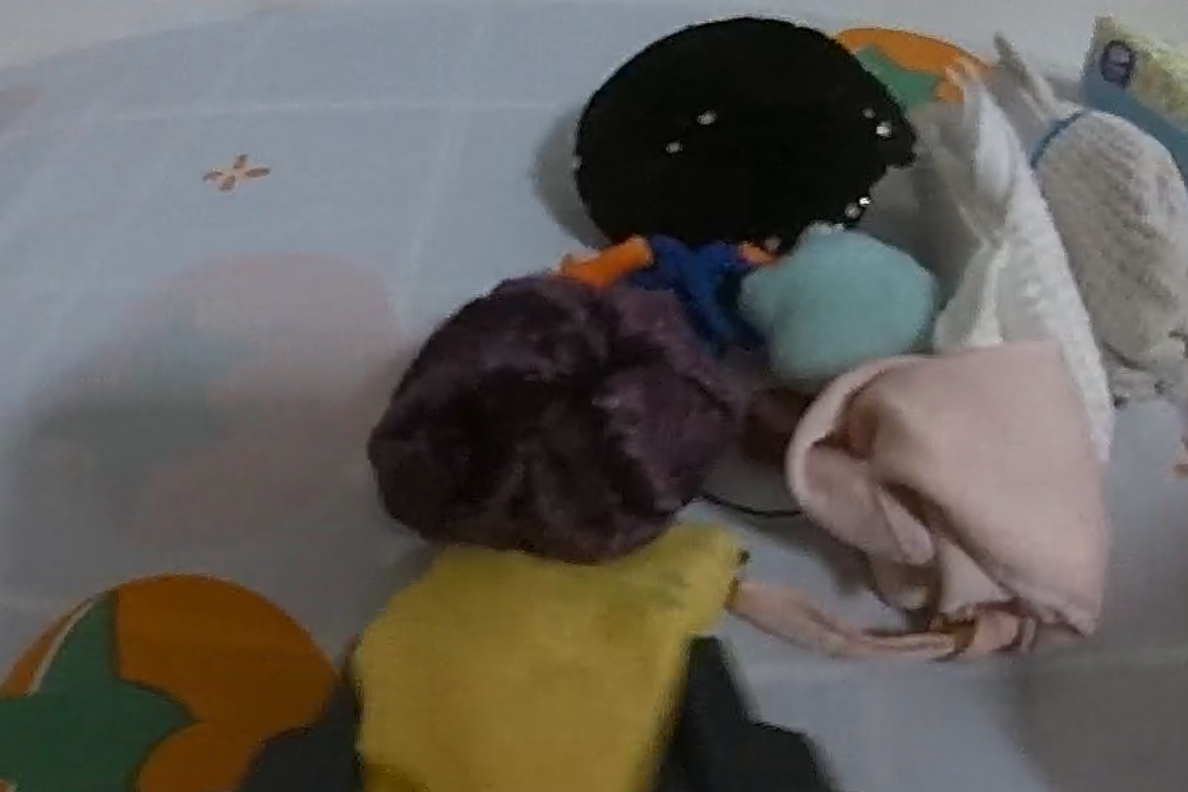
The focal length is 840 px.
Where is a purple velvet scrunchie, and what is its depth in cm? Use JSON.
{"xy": [560, 439], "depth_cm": 12.5}
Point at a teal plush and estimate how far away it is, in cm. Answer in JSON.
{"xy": [843, 310], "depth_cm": 15.1}
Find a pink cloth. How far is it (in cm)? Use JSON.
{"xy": [964, 493], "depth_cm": 11.8}
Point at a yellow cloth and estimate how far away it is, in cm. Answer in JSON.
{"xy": [533, 722], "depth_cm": 10.7}
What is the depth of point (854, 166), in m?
0.179
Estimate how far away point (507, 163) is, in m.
0.238
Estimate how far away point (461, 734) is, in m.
0.105
